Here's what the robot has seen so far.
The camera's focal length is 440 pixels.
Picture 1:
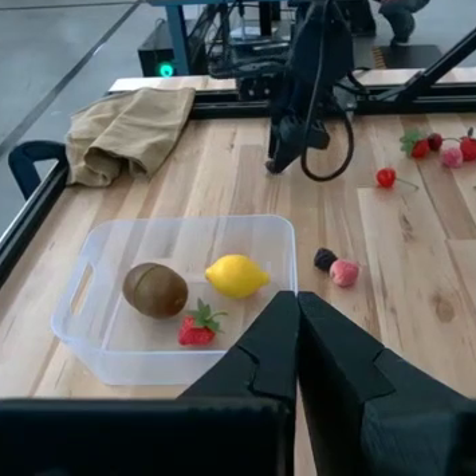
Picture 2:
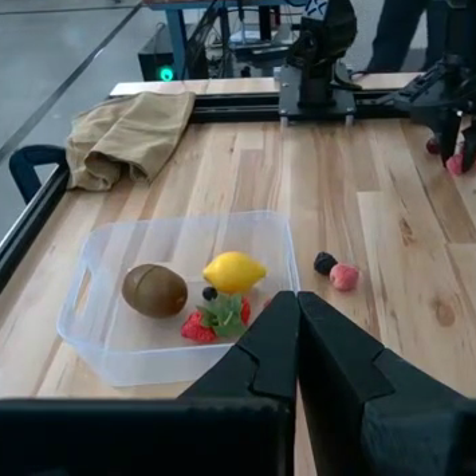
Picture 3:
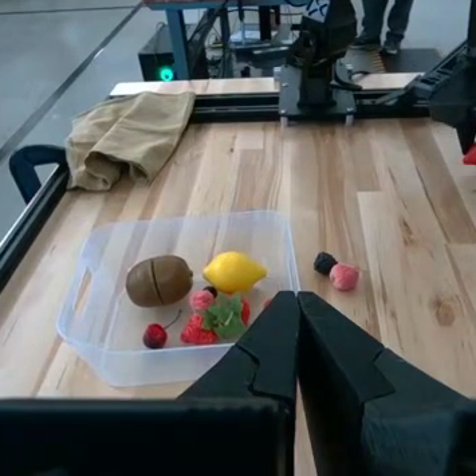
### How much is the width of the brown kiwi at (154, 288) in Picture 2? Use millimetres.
65

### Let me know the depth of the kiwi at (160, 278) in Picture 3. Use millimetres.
426

